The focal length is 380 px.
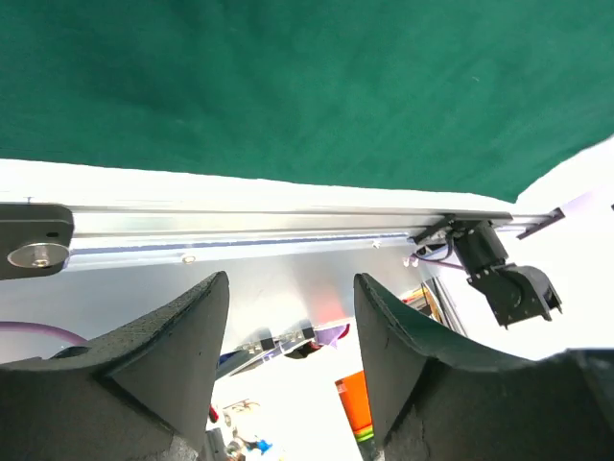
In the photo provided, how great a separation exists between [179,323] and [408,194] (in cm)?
29.7

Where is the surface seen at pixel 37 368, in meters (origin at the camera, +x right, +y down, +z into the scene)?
(-0.032, 0.016, 0.045)

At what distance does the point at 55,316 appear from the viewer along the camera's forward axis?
31.8cm

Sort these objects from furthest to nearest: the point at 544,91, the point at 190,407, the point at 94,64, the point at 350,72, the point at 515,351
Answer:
the point at 515,351
the point at 544,91
the point at 350,72
the point at 94,64
the point at 190,407

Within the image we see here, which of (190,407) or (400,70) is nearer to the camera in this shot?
(190,407)

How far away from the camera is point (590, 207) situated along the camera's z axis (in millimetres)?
695

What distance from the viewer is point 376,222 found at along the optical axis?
1.297 feet

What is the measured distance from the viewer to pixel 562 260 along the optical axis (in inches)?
28.85

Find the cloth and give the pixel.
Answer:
[288, 86]

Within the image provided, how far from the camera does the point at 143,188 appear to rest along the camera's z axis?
0.685 feet

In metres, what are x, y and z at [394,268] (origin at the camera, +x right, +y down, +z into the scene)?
(0.149, 0.055, 0.626)

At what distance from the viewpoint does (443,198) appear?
0.40m

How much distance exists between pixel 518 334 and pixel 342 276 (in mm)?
466

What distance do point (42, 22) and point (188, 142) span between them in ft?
0.25

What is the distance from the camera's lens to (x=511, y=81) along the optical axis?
0.23 meters

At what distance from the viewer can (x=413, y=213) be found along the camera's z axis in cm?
41.5

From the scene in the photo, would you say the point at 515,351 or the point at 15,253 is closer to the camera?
the point at 15,253

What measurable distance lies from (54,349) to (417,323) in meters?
0.38
